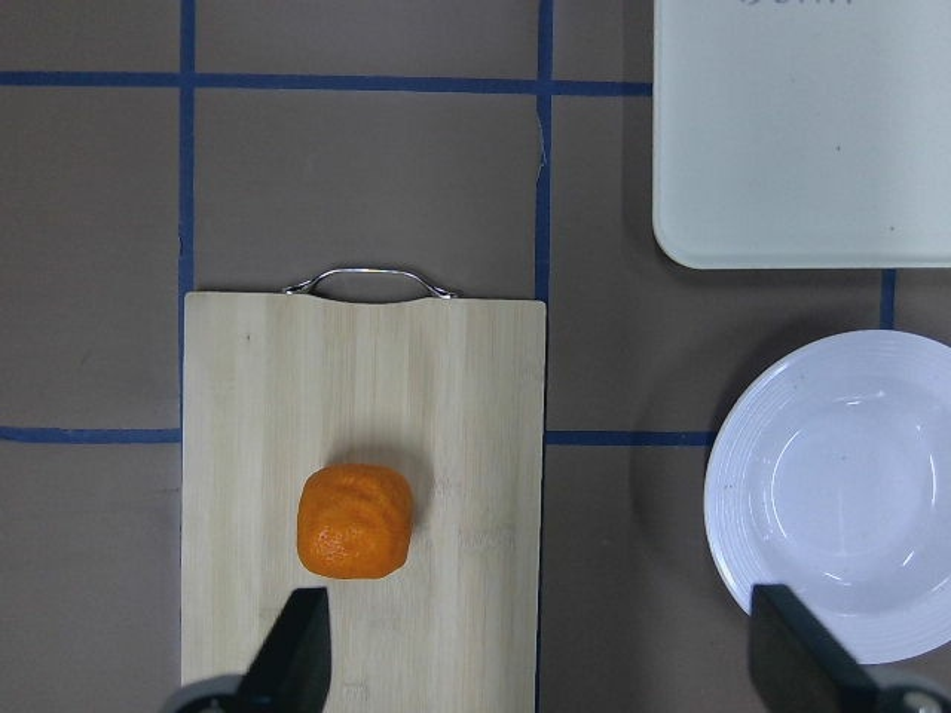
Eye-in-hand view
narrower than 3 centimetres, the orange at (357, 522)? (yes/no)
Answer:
no
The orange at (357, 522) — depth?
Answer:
40.1 centimetres
